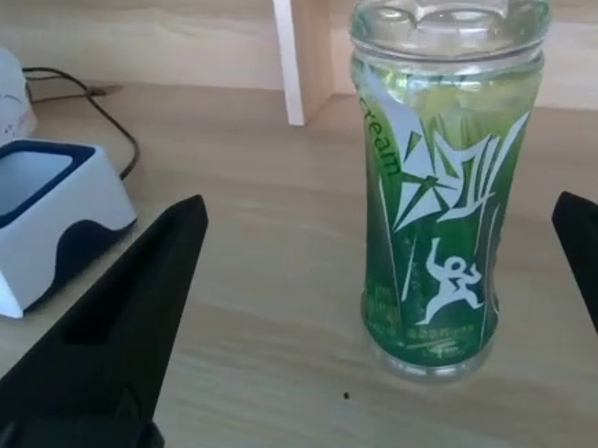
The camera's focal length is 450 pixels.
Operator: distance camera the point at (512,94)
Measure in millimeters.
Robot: In this image, the depth of the point at (512,94) is roughly 125 mm.
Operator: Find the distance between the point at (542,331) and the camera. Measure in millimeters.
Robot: The estimated depth of the point at (542,331) from the camera is 229 mm.
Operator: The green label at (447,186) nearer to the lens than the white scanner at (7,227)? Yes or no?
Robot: yes
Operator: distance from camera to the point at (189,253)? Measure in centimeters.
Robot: The z-distance from the camera to the point at (189,253) is 11.1 cm.
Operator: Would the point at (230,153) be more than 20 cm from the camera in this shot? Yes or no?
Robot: yes
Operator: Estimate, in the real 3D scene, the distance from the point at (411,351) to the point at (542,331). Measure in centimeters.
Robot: The distance separating the point at (411,351) and the point at (542,331) is roughly 8.2 cm.
